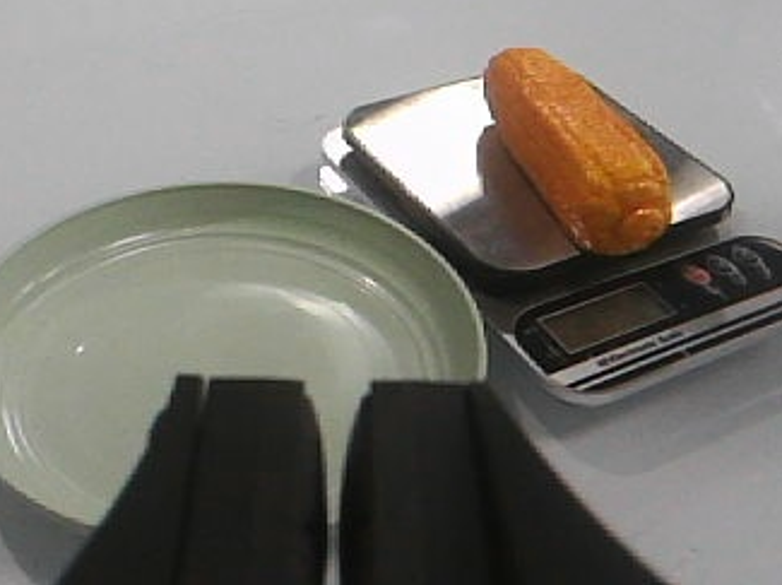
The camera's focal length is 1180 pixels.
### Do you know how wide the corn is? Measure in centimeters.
4.6 cm

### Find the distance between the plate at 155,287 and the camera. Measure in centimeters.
49.6 cm

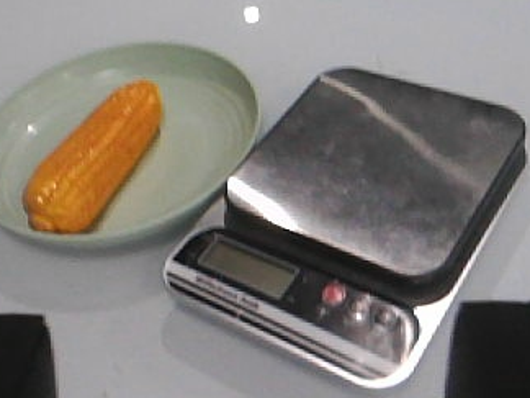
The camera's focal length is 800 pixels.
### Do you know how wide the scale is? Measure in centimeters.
13.9 cm

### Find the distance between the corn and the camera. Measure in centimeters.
48.4 cm

